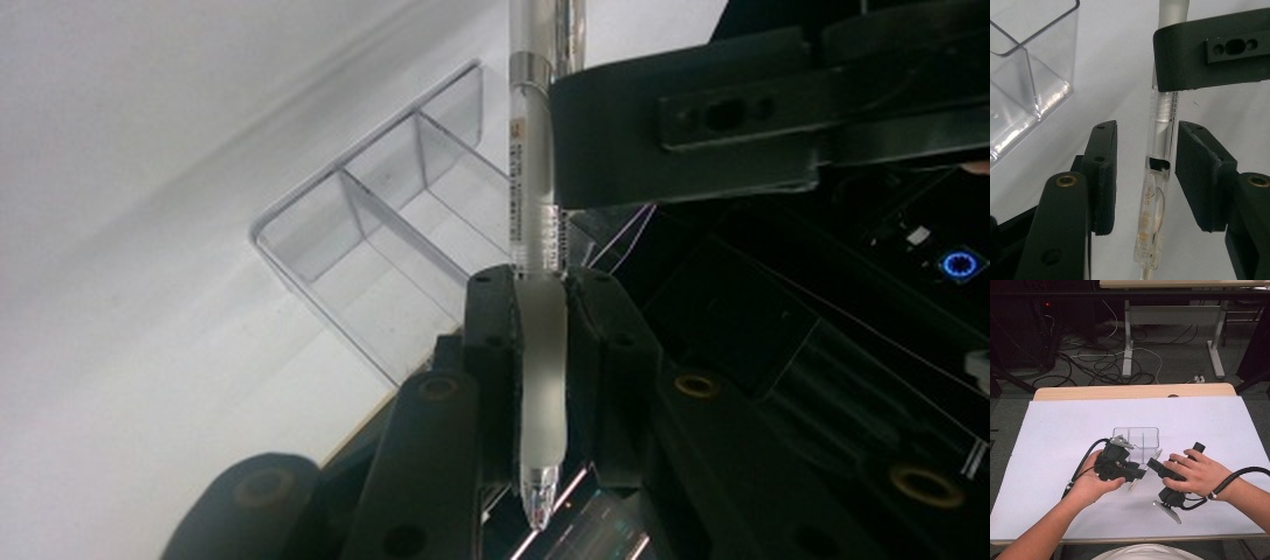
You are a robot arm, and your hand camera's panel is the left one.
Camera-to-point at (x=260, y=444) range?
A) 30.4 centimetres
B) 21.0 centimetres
A
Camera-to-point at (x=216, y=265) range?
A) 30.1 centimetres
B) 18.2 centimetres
B
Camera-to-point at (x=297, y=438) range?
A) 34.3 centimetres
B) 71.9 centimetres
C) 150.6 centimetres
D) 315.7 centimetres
A
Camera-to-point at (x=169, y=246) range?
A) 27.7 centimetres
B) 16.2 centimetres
B
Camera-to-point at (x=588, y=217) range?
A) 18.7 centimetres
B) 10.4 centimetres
A
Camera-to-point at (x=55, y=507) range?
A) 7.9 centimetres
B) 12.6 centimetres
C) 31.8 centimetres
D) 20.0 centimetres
D
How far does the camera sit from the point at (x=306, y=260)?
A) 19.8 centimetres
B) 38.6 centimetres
A
